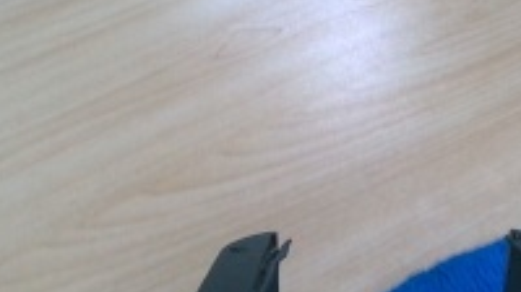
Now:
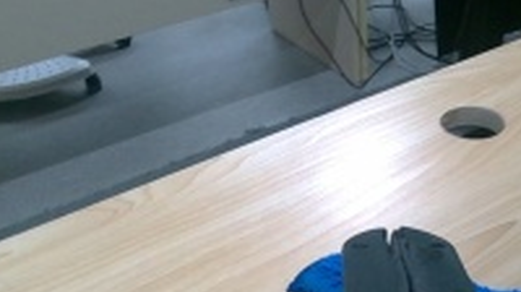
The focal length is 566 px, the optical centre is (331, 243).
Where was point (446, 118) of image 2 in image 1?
out of view
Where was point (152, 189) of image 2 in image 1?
out of view
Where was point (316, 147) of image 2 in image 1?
out of view
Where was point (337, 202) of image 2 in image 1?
out of view
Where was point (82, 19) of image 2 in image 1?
out of view
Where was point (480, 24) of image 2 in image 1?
out of view
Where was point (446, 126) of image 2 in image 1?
out of view
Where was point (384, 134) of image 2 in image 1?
out of view
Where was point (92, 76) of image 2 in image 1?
out of view
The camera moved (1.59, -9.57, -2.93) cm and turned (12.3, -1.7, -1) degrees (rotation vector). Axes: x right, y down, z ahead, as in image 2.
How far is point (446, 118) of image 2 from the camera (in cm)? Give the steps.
Match in image 1: out of view, so can't triangulate
Depth ≈ 44.4 cm
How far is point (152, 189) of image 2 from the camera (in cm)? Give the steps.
Match in image 1: out of view, so can't triangulate
Depth ≈ 40.0 cm
